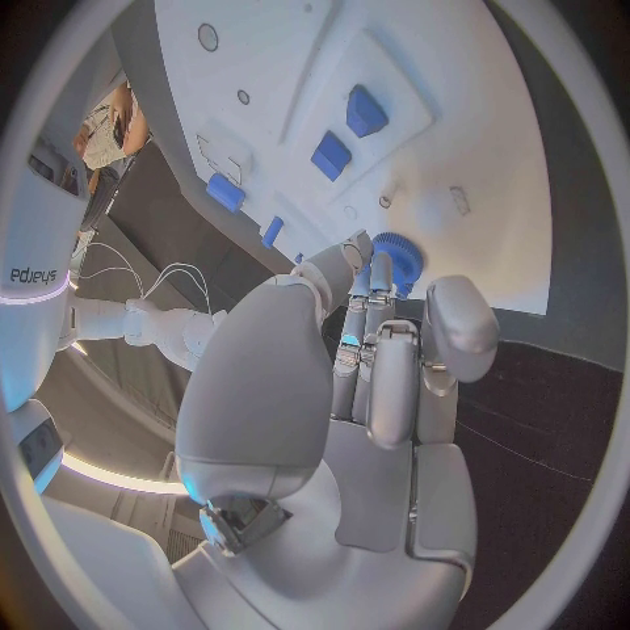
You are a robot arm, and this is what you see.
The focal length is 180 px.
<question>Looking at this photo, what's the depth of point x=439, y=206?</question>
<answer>Close to 10.4cm.</answer>
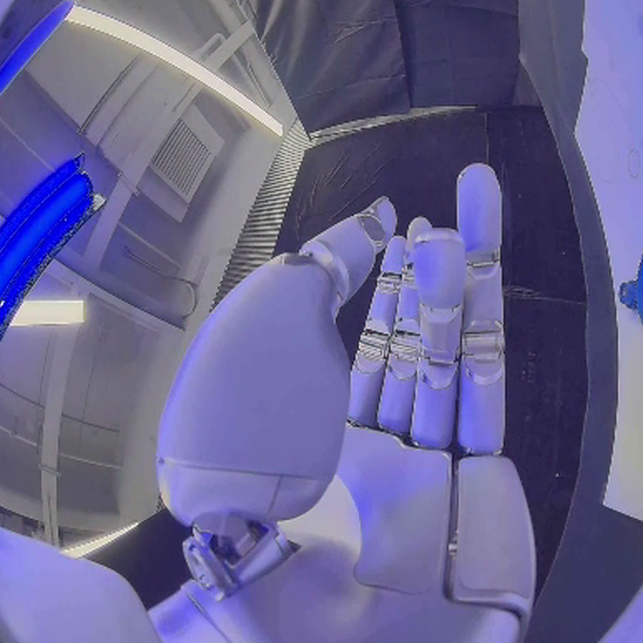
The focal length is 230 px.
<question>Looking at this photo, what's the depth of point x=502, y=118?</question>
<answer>Close to 66.2cm.</answer>
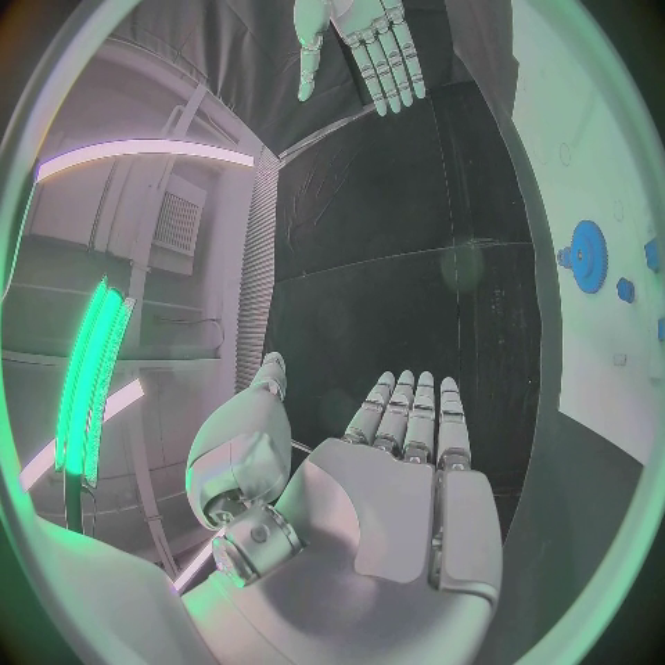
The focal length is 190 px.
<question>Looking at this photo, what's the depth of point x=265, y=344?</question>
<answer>Close to 103.3cm.</answer>
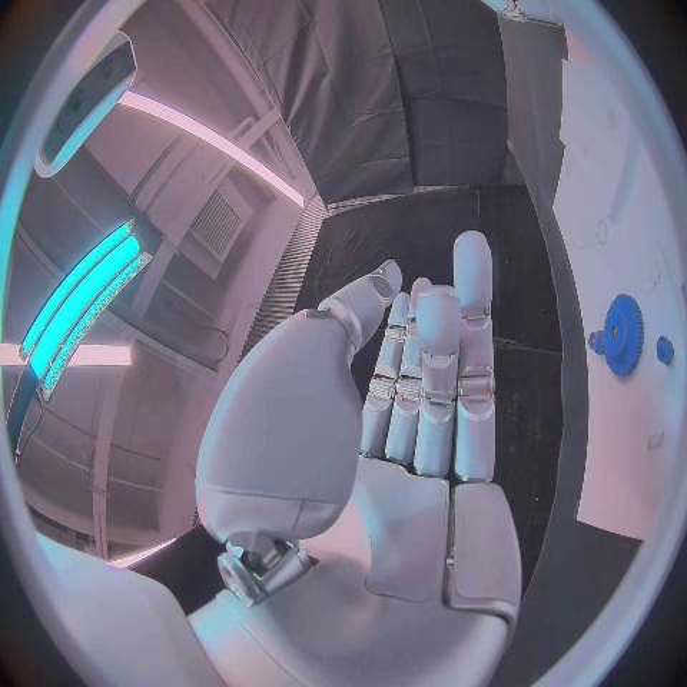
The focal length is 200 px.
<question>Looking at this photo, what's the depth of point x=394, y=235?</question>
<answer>Close to 93.9cm.</answer>
